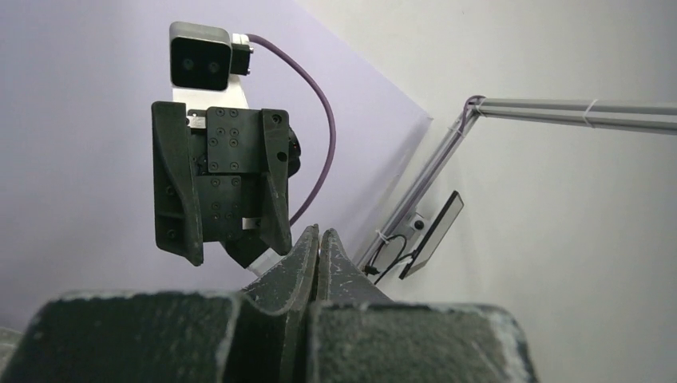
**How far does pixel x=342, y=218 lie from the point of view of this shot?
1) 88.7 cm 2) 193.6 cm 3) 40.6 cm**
1)

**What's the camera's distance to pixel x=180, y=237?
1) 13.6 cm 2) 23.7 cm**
2)

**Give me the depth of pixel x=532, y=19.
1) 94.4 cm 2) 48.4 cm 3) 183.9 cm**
1)

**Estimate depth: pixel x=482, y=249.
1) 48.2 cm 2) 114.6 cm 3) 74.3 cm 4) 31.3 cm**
2)

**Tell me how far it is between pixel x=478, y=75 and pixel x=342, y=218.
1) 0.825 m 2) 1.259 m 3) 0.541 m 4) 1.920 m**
3)

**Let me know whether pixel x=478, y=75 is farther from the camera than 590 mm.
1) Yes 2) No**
1)

